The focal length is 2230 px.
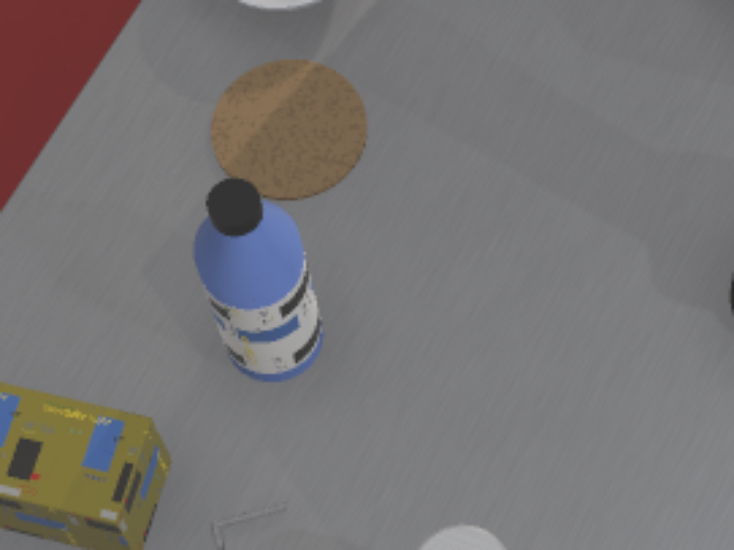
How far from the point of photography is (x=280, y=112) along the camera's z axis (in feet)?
4.862

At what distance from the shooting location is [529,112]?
4.832ft

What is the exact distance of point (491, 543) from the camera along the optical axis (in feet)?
3.946

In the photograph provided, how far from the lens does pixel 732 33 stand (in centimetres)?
148.5
